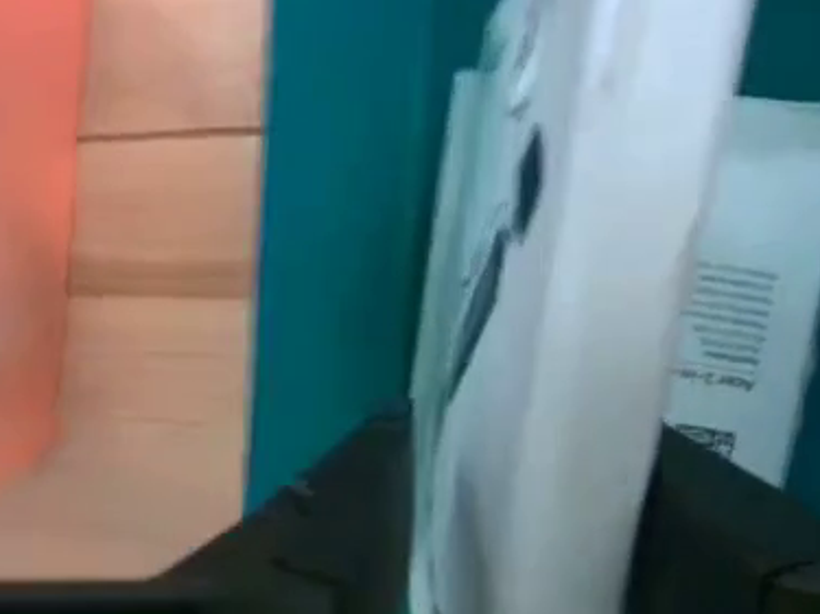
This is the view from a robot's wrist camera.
What two moves in the plane at right angles to the fingers would put the TCP in line with the white printed packet at (574, 300)? Roughly is fine. Reply in plain English.
Move the gripper 0cm to the right and 3cm up.
What distance separates the white printed packet at (574, 300) from the camera? Roughly is fine. Reply in plain English.
Depth: 8cm.
